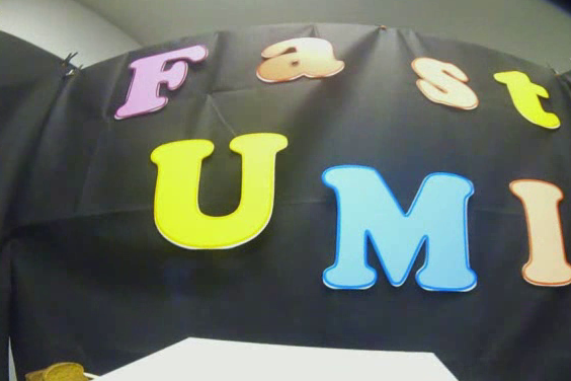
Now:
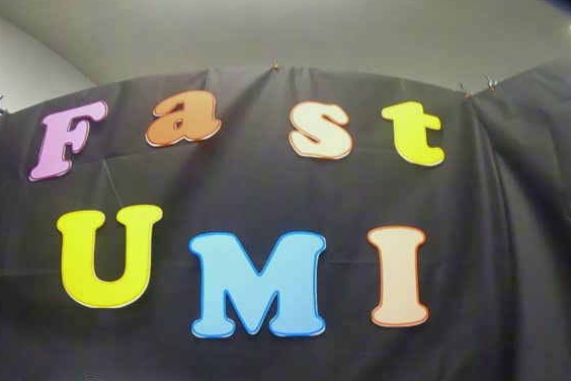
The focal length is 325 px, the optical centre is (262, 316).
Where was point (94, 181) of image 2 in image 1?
[197, 114]
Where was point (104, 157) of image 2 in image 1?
[208, 92]
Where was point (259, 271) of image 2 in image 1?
[405, 211]
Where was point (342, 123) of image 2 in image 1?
[462, 79]
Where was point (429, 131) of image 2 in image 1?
[540, 98]
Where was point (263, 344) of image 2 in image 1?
[405, 299]
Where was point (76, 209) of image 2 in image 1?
[177, 139]
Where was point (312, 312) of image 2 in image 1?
[463, 263]
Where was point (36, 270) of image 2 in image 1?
[122, 206]
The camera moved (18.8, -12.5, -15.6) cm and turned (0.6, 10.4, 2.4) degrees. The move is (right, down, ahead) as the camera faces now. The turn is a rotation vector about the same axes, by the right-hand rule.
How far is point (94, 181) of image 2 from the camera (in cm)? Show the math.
Same point in image 1: (197, 114)
Lens distortion: too large to triangulate
Depth: about 81.8 cm
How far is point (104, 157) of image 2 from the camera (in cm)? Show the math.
Same point in image 1: (208, 92)
Lens distortion: too large to triangulate
Depth: about 81.2 cm
